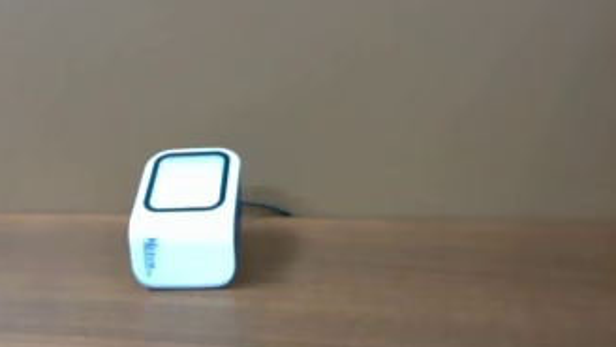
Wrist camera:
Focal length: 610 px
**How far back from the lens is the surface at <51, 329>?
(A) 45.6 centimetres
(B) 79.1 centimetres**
A

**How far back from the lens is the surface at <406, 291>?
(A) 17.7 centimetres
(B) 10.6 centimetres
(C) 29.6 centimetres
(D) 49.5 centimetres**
D

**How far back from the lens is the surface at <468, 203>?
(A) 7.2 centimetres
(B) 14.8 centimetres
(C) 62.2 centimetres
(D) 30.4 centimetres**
C

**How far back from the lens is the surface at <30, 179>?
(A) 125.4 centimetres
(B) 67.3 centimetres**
B

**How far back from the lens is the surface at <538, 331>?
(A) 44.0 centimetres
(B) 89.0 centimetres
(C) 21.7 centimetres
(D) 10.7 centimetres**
A

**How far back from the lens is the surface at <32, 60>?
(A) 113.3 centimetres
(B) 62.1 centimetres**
B

